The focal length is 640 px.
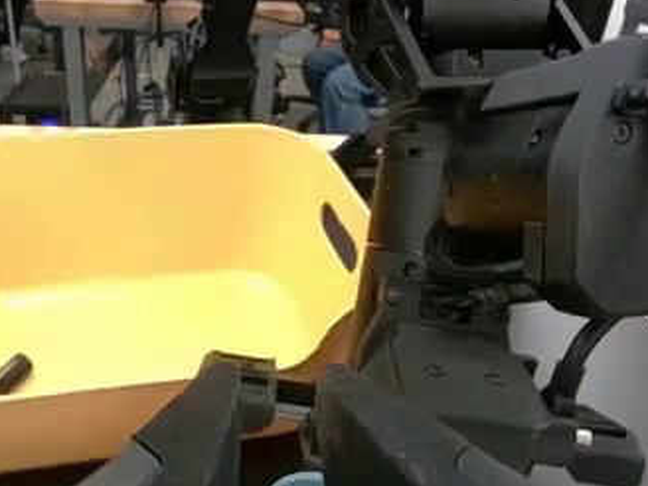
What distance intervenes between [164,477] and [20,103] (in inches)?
106.29

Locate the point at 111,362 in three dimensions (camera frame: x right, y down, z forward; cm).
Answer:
(-14.6, 8.2, 42.1)

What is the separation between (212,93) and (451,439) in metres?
0.62

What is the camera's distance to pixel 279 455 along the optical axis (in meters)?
0.36

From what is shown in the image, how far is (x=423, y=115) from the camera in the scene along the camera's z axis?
0.25 metres

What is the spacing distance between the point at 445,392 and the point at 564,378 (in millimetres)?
49

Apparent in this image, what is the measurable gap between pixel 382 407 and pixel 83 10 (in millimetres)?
2434

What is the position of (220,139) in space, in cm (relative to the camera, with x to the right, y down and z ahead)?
(-7.9, -7.7, 47.8)

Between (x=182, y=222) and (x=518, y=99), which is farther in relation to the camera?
(x=182, y=222)

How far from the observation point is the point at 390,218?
0.849 feet

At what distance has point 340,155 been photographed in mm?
750

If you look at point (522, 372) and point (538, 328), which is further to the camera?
point (538, 328)

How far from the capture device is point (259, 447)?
0.37 m

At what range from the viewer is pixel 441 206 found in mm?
246

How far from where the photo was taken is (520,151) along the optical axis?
21.1cm

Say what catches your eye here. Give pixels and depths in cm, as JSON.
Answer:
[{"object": "small dark battery", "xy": [0, 374], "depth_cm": 37.7}]

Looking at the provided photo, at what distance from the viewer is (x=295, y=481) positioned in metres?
0.21

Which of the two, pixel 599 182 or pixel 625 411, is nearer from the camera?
pixel 599 182
